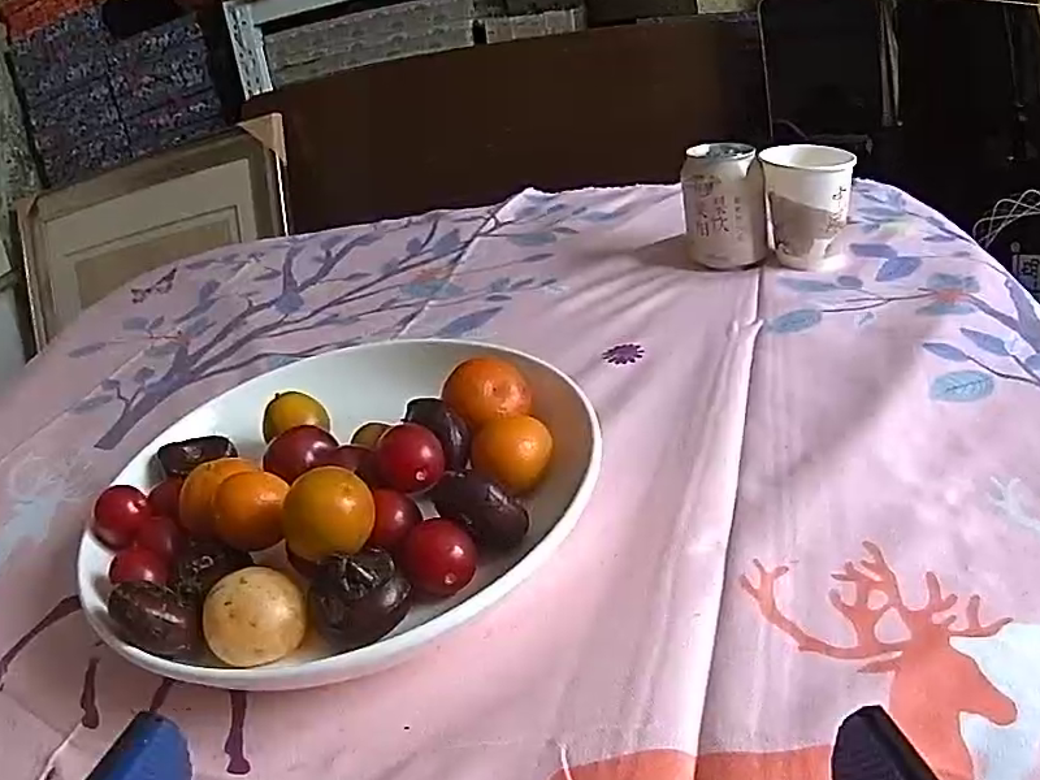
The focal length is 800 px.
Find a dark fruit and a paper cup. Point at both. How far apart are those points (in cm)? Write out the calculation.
Dark fruit: at (360, 594), depth ≈ 30.1 cm
Paper cup: at (807, 178), depth ≈ 51.5 cm
Offset in the image plane ≈ 37.6 cm
Depth offset = 51.5 − 30.1 = 21.4 cm
Total distance = √(offset in the image plane² + depth offset²) = √(37.6² + 21.4²) = 43.3 cm
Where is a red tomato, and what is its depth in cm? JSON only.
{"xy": [121, 506], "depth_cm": 35.9}
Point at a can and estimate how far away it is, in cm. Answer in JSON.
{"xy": [720, 172], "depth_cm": 54.4}
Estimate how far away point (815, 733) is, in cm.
24.5
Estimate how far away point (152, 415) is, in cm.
53.7
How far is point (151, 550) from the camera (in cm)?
33.8
